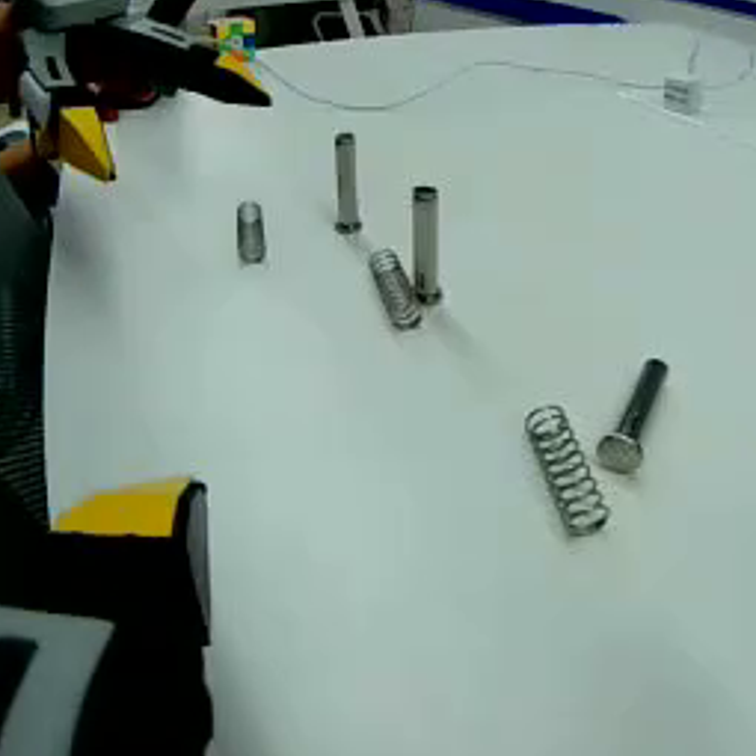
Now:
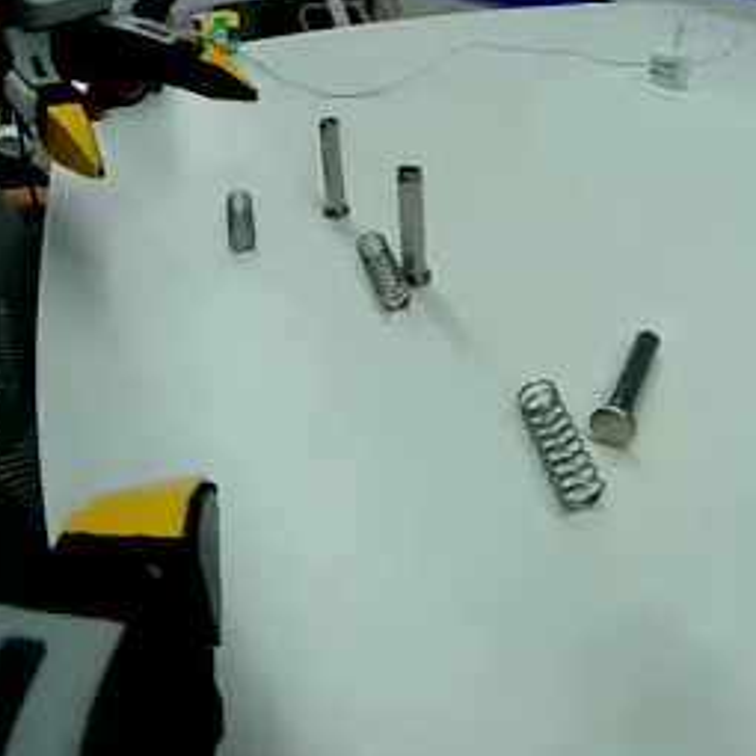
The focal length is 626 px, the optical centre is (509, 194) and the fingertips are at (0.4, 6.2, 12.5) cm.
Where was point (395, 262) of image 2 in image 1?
[407, 281]
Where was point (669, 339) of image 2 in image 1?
[677, 366]
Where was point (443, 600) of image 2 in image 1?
[447, 618]
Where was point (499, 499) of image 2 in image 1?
[503, 520]
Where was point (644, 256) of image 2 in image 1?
[653, 280]
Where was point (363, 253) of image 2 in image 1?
[374, 270]
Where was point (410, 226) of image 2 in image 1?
[423, 247]
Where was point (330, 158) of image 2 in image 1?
[344, 173]
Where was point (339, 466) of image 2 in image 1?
[347, 482]
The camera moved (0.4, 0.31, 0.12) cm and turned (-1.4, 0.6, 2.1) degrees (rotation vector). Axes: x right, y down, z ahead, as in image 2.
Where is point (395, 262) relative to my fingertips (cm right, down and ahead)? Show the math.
In image 1: (407, 281)
Lens distortion: small
With the camera's turn undone = (407, 281) rotated by (1.4, -0.6, -2.1) degrees = (404, 269)
Parallax in x = 404 - 395 = 9 px, too small to triangulate
Depth ≈ 30.3 cm
Right of the camera = (x - centre x) · depth / focal length = (395 - 509) · 30.3 / 626 = -5.5 cm
Down from the camera = (y - centre y) · depth / focal length = (262 - 194) · 30.3 / 626 = 3.3 cm
Offset = (right, down, depth) - fingertips = (-5.5, 3.3, 30.3) - (0.4, 6.2, 12.5) = (-5.9, -2.9, 17.8) cm
Between the fingers? no
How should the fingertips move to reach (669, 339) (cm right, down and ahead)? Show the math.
In image 1: (677, 366)
Lens distortion: small
With the camera's turn undone = (677, 366) rotated by (1.4, -0.6, -2.1) degrees = (675, 343)
Parallax in x = 675 - 669 = 6 px, too small to triangulate
Depth ≈ 26.4 cm
Right of the camera ≈ 7.0 cm
Down from the camera ≈ 6.4 cm
Offset = (right, down, depth) - fingertips = (7.0, 6.4, 26.4) - (0.4, 6.2, 12.5) = (6.6, 0.2, 13.9) cm
Between the fingers? no
